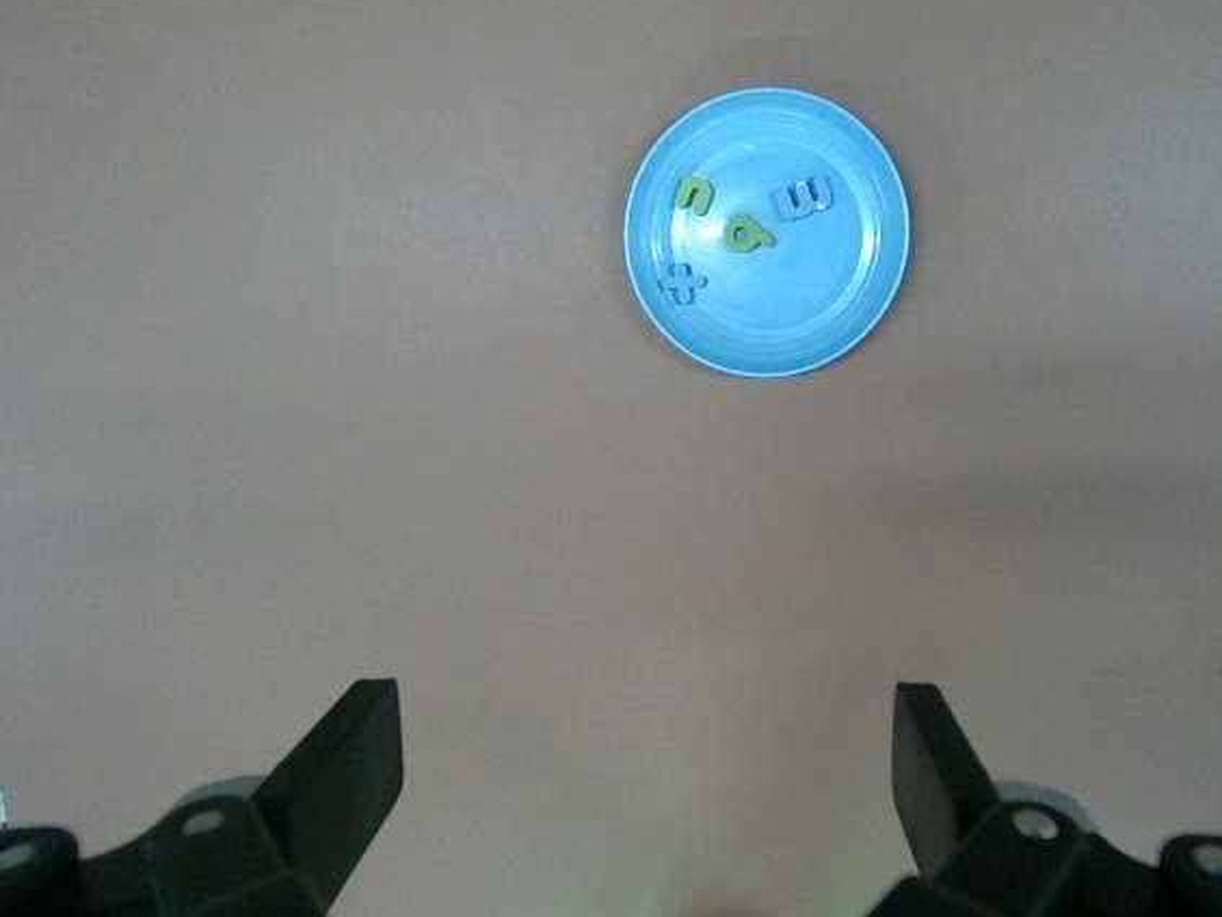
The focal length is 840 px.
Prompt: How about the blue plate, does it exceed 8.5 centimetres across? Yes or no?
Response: Yes

